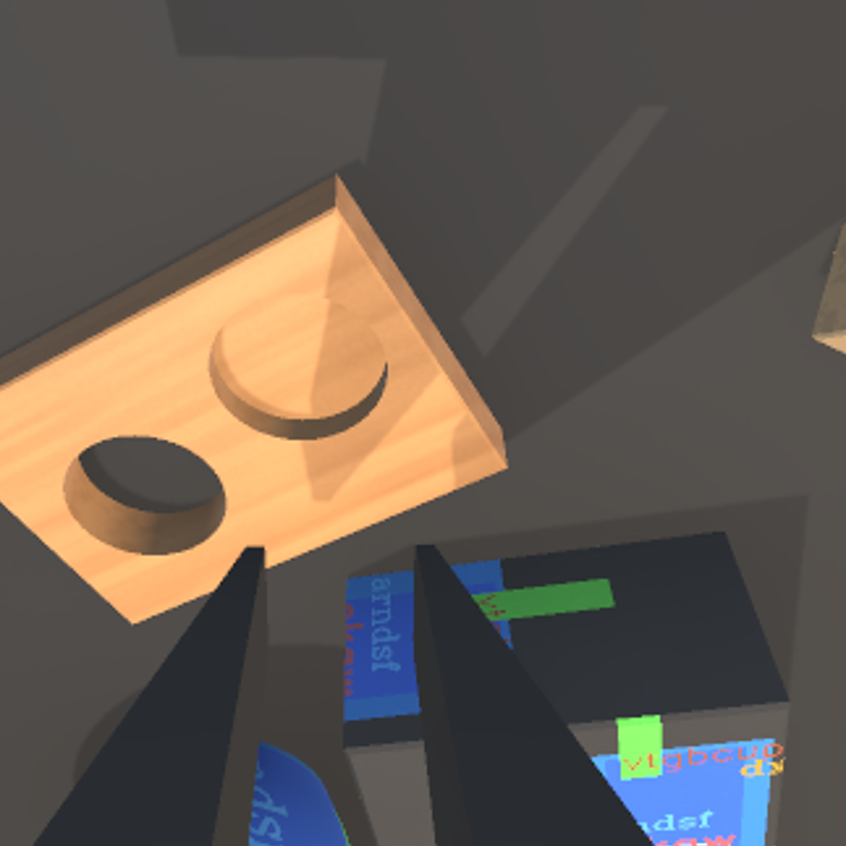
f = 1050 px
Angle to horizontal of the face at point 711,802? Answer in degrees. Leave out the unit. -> 0
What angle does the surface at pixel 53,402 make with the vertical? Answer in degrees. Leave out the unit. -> 90
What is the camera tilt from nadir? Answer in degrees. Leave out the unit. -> 39
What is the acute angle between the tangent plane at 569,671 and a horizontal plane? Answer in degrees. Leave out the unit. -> 90
